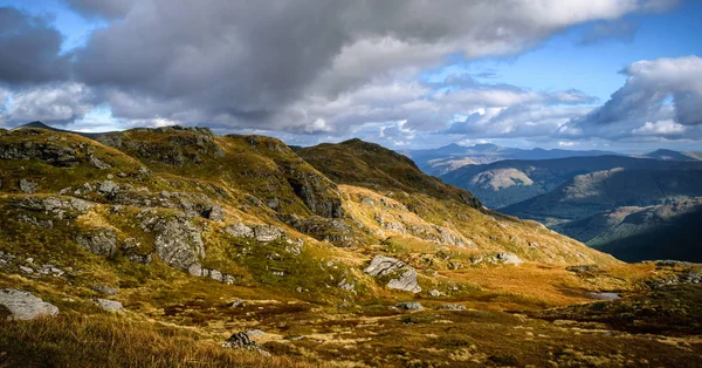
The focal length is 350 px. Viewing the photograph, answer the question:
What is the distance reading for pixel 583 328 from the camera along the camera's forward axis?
69.1m

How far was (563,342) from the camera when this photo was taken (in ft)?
172

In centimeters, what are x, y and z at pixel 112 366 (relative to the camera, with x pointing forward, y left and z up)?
(1258, 851, -650)

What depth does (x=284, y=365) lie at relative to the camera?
16797 mm

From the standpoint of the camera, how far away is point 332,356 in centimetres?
4350

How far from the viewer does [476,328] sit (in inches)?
2368

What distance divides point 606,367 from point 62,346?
5425 centimetres

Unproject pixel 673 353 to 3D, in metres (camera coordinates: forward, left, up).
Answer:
(49.06, -44.95, -23.58)

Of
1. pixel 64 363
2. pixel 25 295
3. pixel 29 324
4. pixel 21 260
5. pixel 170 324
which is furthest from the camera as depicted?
pixel 21 260

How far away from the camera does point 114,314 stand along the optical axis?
42438mm

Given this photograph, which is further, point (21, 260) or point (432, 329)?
point (21, 260)

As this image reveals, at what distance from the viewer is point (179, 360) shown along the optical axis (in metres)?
14.0

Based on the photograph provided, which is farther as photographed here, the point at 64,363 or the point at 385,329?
the point at 385,329

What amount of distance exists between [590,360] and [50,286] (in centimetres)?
8731

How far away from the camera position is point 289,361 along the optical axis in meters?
17.7

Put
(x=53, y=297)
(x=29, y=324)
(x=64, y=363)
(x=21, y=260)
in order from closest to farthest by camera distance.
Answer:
(x=64, y=363)
(x=29, y=324)
(x=53, y=297)
(x=21, y=260)

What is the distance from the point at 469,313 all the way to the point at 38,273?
90223 millimetres

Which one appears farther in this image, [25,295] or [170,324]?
[170,324]

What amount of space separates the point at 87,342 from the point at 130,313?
50738 millimetres

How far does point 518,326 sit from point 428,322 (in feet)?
55.5

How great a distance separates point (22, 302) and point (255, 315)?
1908 inches

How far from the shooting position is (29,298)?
110 feet

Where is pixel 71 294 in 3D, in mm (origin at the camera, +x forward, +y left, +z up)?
(63219, 50143, -19868)
